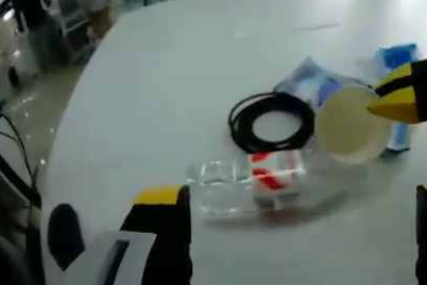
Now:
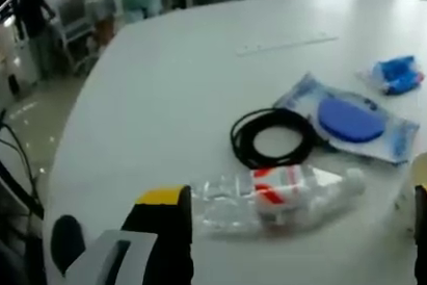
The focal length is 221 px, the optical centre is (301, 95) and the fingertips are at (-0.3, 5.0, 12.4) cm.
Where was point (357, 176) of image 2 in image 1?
[358, 162]
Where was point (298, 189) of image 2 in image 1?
[297, 174]
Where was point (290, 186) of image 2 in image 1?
[289, 171]
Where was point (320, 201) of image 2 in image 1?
[319, 187]
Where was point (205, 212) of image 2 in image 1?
[201, 198]
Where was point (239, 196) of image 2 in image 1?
[236, 181]
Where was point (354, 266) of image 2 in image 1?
[353, 256]
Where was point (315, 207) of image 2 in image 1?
[314, 193]
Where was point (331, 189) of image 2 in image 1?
[331, 175]
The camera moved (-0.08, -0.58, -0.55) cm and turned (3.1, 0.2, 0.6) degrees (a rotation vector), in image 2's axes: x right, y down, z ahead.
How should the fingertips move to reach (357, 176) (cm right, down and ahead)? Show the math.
Same point in image 1: (358, 162)
Lens distortion: small
Without the rotation = (358, 162) rotated by (-3.1, -0.2, -0.6) degrees = (359, 175)
Disparity in x = 359 − 357 = 2 px, too small to triangulate
Depth by eye ≈ 21.5 cm
Right of the camera ≈ 5.9 cm
Down from the camera ≈ 8.4 cm
From the fingertips = (right, down, depth) − fingertips = (5.9, 8.4, 21.5) − (-0.3, 5.0, 12.4) = (6.2, 3.4, 9.1) cm
Is that point where the fingertips would close? no
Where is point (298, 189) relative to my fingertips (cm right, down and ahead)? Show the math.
Same point in image 1: (297, 174)
Lens distortion: small
Without the rotation = (297, 174) rotated by (-3.1, -0.2, -0.6) degrees = (297, 188)
Disparity in x = 297 − 298 = -1 px, too small to triangulate
Depth by eye ≈ 18.4 cm
Right of the camera ≈ -0.2 cm
Down from the camera ≈ 8.4 cm
From the fingertips = (right, down, depth) − fingertips = (-0.2, 8.4, 18.4) − (-0.3, 5.0, 12.4) = (0.1, 3.4, 6.0) cm
Is that point where the fingertips would close? no
